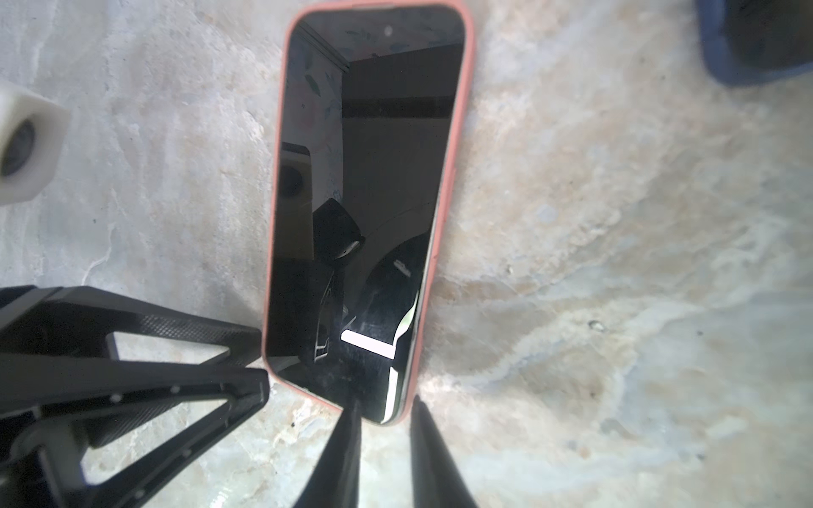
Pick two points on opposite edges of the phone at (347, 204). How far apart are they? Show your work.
True size ~ 7.6 cm
Endpoints: (273, 196), (446, 215)
Size in pixels = sqrt((446 - 273)**2 + (215 - 196)**2) = 174 px
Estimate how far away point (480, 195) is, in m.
0.106
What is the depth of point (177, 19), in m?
0.138
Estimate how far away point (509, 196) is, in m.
0.103
